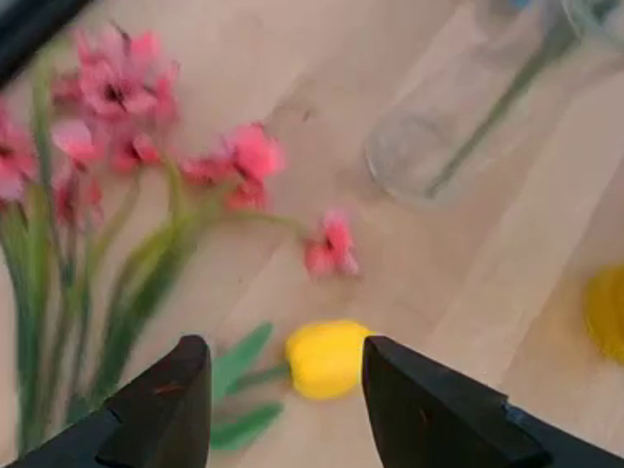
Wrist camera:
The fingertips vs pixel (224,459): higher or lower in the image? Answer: higher
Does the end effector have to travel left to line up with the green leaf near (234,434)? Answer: yes
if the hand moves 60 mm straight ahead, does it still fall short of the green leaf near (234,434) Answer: yes
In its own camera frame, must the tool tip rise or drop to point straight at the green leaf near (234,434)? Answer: down
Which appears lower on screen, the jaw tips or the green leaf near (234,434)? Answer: the green leaf near (234,434)
